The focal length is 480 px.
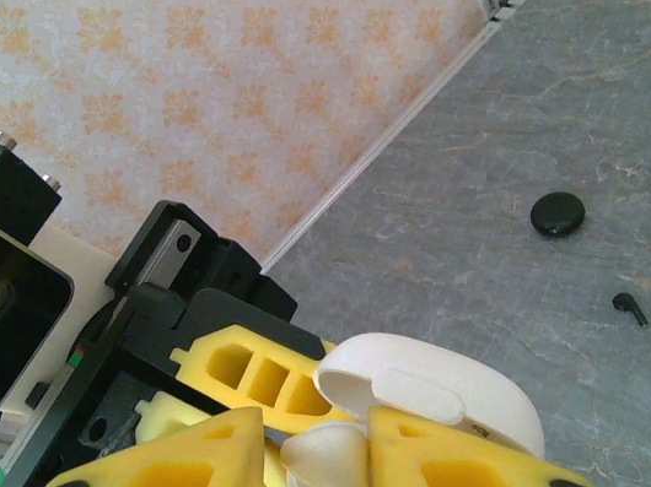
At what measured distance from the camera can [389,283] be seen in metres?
0.566

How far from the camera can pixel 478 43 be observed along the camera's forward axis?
2.336ft

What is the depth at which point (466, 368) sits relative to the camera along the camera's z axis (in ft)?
0.295

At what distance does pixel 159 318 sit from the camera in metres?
0.129

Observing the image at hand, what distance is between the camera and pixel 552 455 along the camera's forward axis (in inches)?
15.35

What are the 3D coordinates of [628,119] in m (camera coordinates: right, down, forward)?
(0.320, -0.131, 0.513)

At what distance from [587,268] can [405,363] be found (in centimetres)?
43.1

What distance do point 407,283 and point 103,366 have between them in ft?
1.484

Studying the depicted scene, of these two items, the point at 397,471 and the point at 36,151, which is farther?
the point at 36,151

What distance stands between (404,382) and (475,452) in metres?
0.019

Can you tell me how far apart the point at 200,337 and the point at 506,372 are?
1.275ft

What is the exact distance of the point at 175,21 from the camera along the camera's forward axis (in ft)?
1.841

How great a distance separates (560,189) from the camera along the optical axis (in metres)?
0.512

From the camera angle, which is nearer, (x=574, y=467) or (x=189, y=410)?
(x=189, y=410)

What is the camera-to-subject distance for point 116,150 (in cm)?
59.4

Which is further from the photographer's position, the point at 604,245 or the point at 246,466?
the point at 604,245

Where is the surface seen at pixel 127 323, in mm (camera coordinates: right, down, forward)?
(-55, 22, 132)
